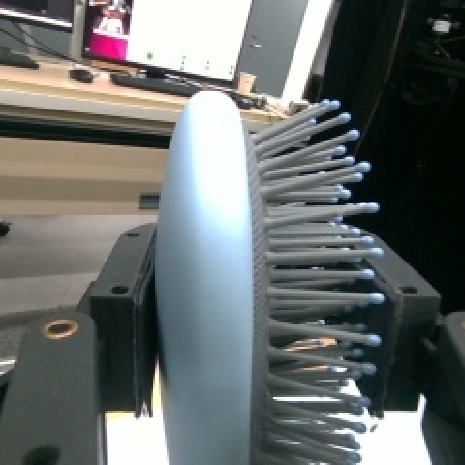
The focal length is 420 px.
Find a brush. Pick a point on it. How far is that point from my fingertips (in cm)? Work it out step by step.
Where the fingertips would meet: pixel (238, 260), depth ≈ 11.4 cm
Brush: pixel (291, 409), depth ≈ 8.0 cm
Forward = object depth - fingertip depth = 8.0 - 11.4 = -3.4 cm
Right of the fingertips ≈ 0.7 cm
Down from the fingertips ≈ 2.6 cm
Distance = sqrt(forward^2 + right^2 + down^2) = sqrt((-3.4)^2 + 0.7^2 + 2.6^2) = 4.3 cm
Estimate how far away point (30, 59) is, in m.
1.399
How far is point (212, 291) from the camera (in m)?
0.072
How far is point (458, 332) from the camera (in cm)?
7.1
